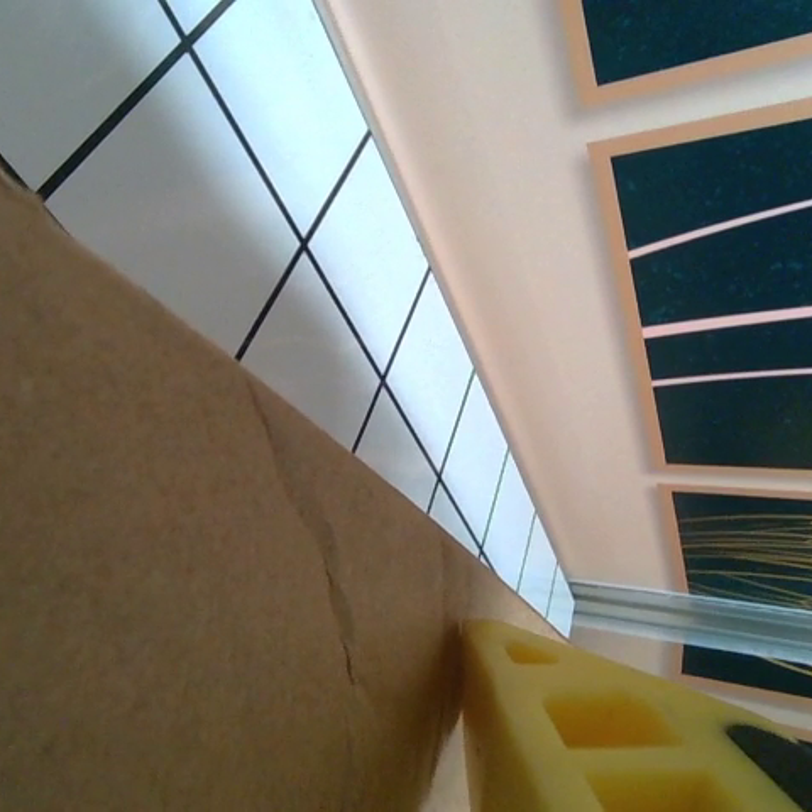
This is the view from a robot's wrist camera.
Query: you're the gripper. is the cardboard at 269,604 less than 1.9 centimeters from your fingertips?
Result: no
